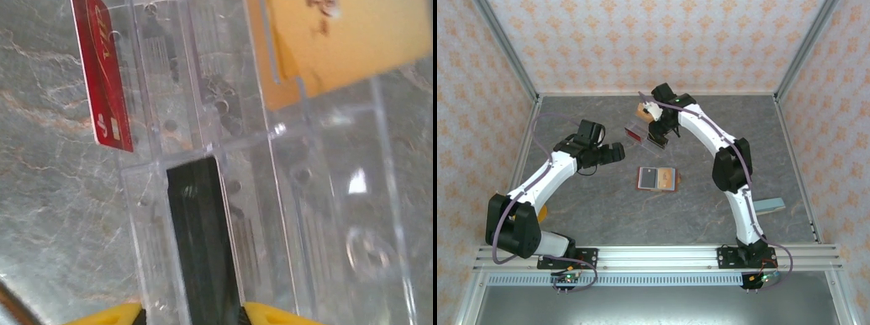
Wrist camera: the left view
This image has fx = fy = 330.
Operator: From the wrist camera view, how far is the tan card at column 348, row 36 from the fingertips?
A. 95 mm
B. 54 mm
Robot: A
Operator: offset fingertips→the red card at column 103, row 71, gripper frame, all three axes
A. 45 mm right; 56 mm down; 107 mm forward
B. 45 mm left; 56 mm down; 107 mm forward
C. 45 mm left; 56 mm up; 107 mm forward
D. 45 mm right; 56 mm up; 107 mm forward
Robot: C
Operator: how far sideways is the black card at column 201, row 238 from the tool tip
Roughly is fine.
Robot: 4 mm right
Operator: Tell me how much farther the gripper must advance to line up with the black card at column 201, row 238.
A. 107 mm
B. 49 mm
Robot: B
